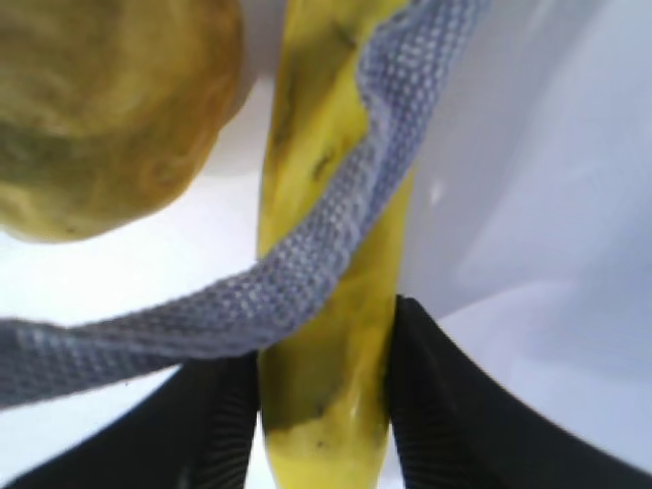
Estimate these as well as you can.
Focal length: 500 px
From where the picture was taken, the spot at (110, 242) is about 6.0 in away.
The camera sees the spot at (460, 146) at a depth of 4.9 in.
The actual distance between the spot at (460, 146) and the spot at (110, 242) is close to 4.2 in.
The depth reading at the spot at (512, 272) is 5.2 in.
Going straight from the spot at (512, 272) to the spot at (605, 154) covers 1.4 in.
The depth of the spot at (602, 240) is 4.9 in.
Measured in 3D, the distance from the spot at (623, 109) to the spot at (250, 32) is 3.6 in.
